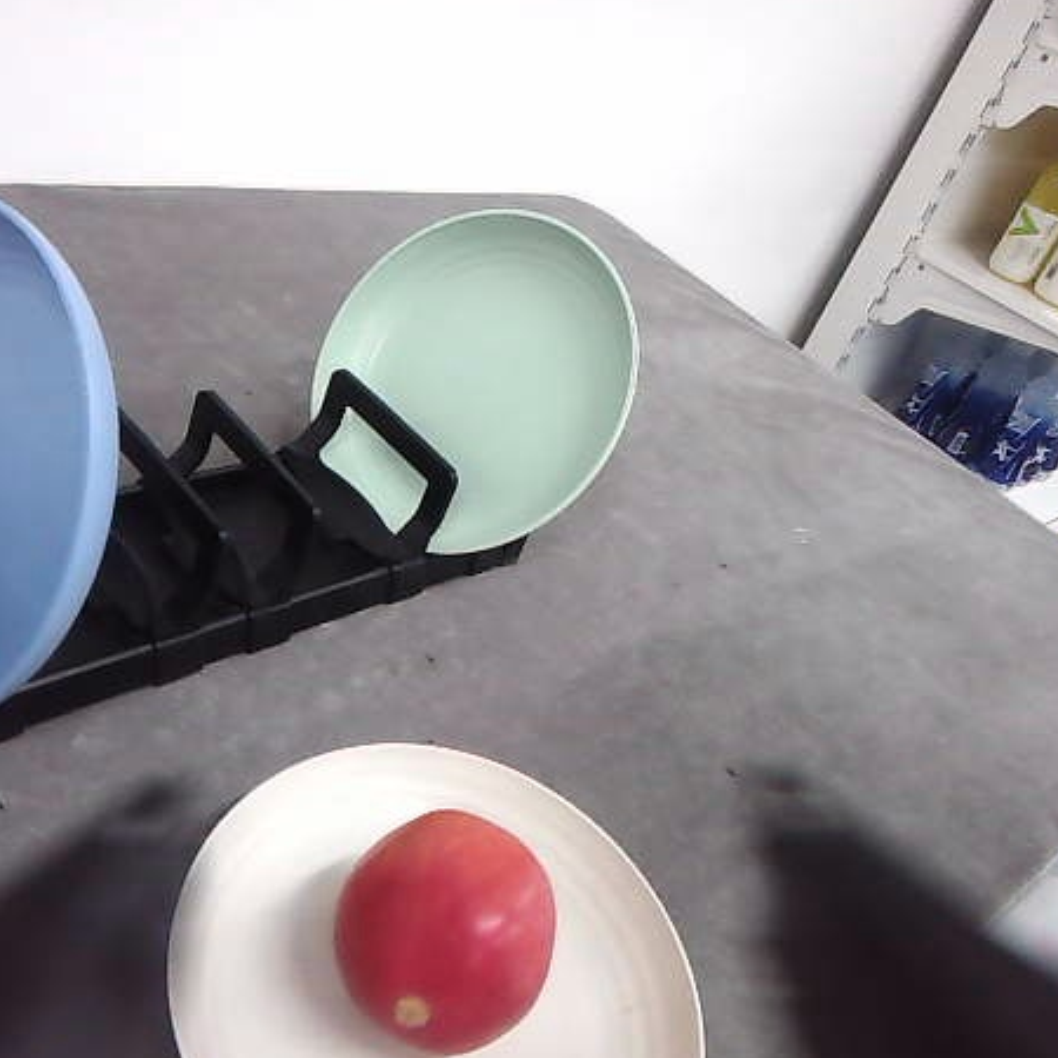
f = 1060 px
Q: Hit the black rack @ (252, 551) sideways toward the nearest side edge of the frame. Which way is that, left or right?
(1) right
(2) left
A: 2
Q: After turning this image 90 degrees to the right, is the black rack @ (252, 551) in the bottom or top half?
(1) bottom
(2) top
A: 2
